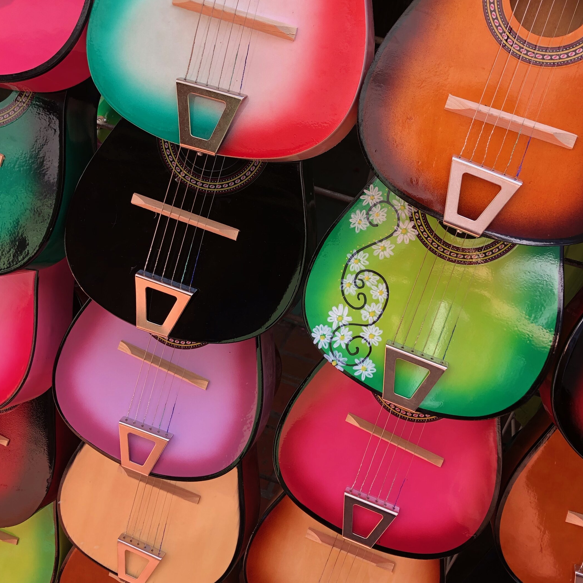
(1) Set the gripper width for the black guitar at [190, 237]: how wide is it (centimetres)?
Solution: 23.3 cm.
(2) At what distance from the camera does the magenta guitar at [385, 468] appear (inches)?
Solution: 29.9 in.
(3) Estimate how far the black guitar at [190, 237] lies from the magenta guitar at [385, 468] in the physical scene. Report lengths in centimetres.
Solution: 30.6 cm.
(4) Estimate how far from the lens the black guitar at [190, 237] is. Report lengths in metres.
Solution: 0.712 m.
